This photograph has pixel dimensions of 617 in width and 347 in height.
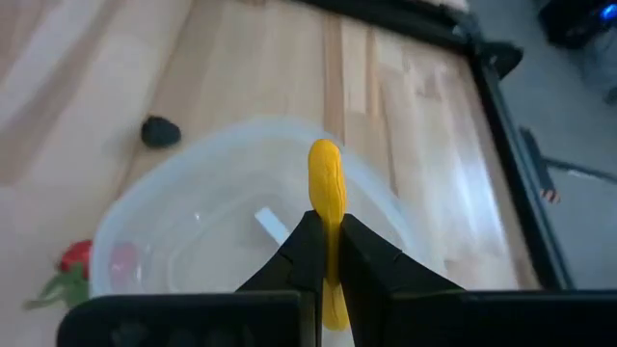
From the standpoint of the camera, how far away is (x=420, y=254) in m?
0.254

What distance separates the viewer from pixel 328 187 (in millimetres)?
99

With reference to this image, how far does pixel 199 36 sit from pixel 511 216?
34.8cm

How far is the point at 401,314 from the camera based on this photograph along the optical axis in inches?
2.21

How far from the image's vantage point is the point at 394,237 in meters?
0.252

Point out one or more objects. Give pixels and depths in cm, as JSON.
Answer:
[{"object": "red strawberry", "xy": [73, 262], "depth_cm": 15.6}, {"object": "open tupperware", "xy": [207, 231], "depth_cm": 20.8}]

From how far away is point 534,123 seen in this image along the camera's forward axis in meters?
1.975

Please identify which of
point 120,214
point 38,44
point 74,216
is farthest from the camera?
point 38,44

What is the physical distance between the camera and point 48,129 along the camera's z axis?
211mm

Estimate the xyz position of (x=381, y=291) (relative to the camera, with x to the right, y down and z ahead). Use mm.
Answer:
(15, 24, 65)

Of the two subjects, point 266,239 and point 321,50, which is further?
point 321,50

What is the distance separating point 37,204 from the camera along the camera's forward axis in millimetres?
188

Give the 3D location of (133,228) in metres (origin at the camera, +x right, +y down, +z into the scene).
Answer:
(-0.109, 0.035, 0.196)

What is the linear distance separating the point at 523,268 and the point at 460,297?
0.306 metres

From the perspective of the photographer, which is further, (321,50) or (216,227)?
(321,50)

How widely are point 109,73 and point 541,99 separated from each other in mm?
2618

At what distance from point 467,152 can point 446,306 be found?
1.079 ft

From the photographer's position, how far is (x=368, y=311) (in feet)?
0.242
